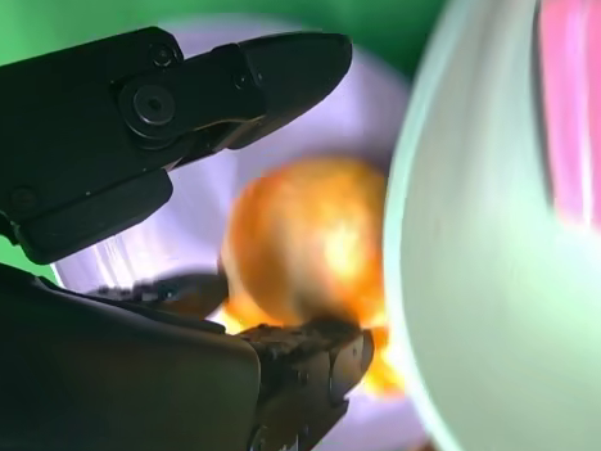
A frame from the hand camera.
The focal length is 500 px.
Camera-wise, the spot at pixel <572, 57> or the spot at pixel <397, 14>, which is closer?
The spot at pixel <572, 57>.
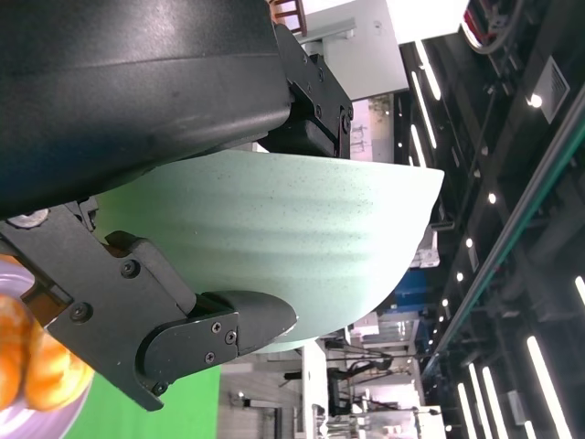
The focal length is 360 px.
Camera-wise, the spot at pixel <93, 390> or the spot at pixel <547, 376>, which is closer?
The spot at pixel <93, 390>.
